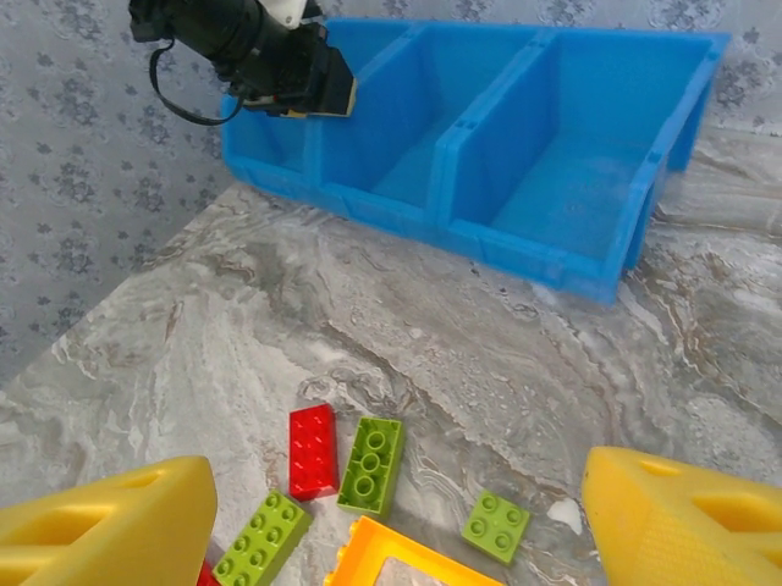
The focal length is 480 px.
(1) If a text caption were centered exactly between the lime green brick at (x=495, y=528) and the small red block at (x=313, y=475), on which side of the caption would the lime green brick at (x=495, y=528) be: right or left? Format: JSON
Solution: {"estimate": "right"}
(2) In the picture, is moving to the lime green lego at (x=253, y=560) from the centre a move towards or away from the left edge? Format: JSON
Solution: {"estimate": "towards"}
(3) If I want to set a napkin beside the small red block at (x=313, y=475) on the side facing the lime green brick at (x=495, y=528), which side of the small red block at (x=313, y=475) is that in the image, left or right? Format: JSON
Solution: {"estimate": "right"}
